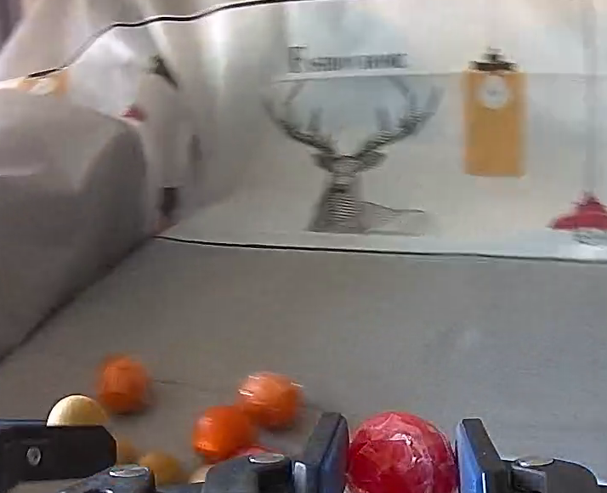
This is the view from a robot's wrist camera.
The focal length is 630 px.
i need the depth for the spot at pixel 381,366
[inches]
Around 17.0 inches.
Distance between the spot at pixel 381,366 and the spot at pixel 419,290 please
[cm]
Around 10.2 centimetres.
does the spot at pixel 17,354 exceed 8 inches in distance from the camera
Yes.
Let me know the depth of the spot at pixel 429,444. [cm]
Around 13.0 centimetres.
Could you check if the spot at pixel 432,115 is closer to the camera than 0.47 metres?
No.
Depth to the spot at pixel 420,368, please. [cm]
Around 42.4 centimetres.
